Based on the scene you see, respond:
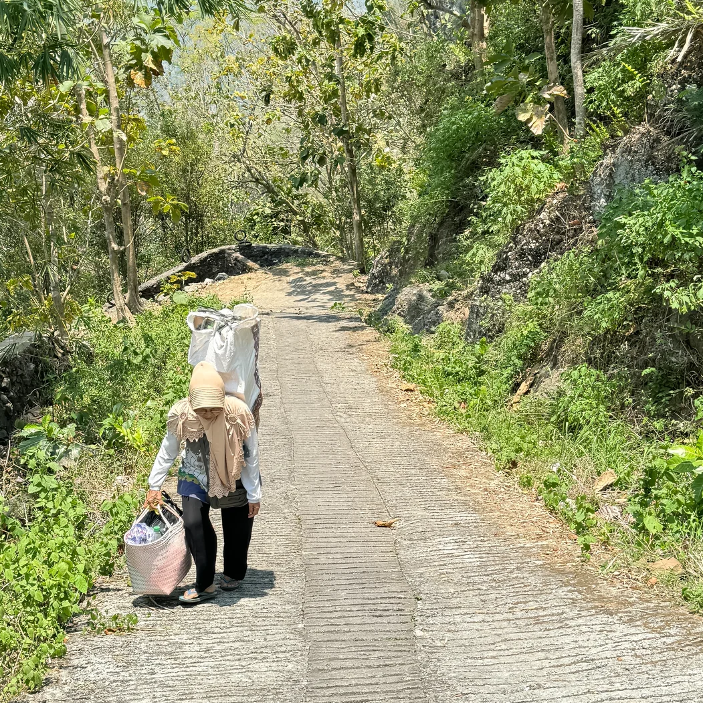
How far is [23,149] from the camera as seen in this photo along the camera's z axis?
446 inches

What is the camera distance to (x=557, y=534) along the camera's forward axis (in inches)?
272

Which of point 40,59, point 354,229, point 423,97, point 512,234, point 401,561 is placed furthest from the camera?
point 354,229

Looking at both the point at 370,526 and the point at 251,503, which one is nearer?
the point at 251,503

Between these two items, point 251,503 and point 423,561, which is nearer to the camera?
point 251,503

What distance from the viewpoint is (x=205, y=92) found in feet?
95.5

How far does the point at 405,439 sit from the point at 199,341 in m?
5.29

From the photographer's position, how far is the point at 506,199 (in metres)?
11.7

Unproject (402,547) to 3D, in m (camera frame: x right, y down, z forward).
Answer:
(0.40, 1.53, 6.64)

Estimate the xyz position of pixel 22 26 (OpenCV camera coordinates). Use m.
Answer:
(-3.35, -3.31, 8.64)

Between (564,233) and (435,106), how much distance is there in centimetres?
810

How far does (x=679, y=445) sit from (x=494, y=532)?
1.65 meters

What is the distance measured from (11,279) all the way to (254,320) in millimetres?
10217

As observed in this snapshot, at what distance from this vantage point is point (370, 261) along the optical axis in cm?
2345

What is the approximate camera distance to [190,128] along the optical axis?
26790mm

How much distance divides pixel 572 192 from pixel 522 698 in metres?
7.95

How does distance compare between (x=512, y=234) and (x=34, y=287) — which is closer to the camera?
(x=512, y=234)

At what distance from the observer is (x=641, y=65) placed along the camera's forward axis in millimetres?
10083

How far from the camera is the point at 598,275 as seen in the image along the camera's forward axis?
31.0 ft

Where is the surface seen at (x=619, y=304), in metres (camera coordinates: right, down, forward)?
(2.69, -0.48, 8.60)

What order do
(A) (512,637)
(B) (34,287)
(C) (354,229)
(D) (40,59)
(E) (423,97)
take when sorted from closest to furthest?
(A) (512,637), (D) (40,59), (B) (34,287), (E) (423,97), (C) (354,229)

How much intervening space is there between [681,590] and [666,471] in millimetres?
1157

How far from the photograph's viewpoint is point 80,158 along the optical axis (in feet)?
38.3
